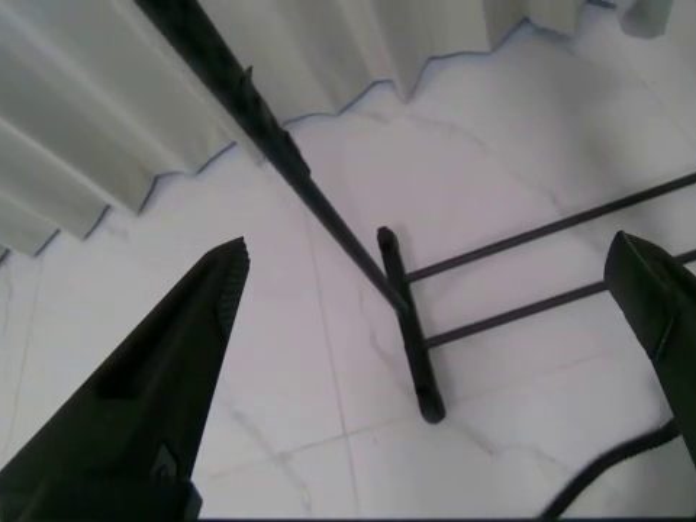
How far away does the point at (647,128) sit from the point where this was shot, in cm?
88.0cm
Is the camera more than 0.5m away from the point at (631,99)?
Yep
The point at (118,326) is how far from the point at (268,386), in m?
0.454m
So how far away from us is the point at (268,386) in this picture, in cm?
95.7cm
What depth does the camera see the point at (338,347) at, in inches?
36.9in
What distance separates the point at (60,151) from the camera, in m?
1.118m
